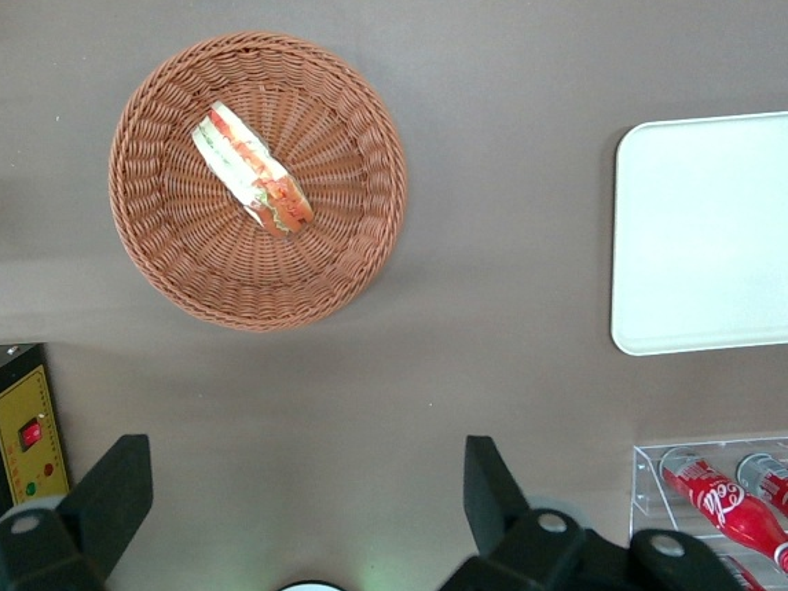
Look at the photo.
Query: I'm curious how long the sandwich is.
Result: Approx. 14.5 cm.
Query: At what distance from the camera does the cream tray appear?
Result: Approx. 60.1 cm.
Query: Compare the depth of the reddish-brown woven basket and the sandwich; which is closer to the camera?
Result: The sandwich.
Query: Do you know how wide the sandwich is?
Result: Approx. 4.9 cm.
